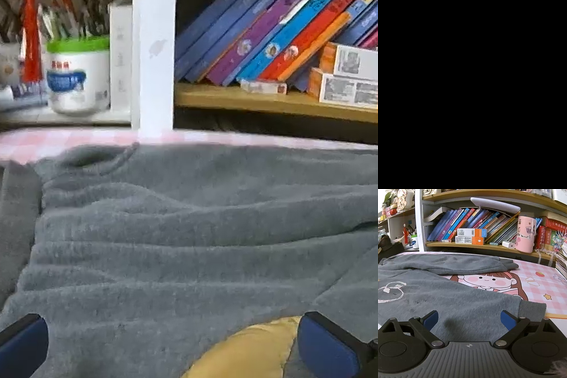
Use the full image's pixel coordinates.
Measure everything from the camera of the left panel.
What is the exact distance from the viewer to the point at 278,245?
25.0cm

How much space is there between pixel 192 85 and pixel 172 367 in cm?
45.2

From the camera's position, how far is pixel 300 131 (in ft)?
1.88

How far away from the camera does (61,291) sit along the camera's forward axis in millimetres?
195

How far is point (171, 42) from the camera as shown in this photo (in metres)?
0.46

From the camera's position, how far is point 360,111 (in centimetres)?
52.6

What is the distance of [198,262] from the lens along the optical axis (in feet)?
0.75

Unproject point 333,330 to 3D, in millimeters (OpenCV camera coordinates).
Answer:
(42, 40, 114)

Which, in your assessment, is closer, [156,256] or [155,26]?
[156,256]

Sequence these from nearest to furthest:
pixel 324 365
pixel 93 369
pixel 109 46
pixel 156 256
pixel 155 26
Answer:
pixel 324 365 → pixel 93 369 → pixel 156 256 → pixel 155 26 → pixel 109 46

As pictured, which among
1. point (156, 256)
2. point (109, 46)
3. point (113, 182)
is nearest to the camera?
point (156, 256)

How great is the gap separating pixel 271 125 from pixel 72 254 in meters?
0.41

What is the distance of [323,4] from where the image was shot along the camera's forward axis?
1.743ft

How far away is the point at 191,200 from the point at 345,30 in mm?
401

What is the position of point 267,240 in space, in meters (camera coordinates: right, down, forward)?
(0.047, 0.031, 0.252)

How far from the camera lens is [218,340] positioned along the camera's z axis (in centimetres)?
17.6

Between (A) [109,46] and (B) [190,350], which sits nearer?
(B) [190,350]

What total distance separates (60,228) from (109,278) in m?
0.05

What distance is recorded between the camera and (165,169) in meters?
0.33

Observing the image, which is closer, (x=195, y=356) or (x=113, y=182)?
(x=195, y=356)

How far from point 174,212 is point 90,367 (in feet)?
0.41

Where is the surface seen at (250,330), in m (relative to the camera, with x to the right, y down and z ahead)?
(0.028, 0.063, 0.181)

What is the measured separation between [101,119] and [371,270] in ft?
1.36
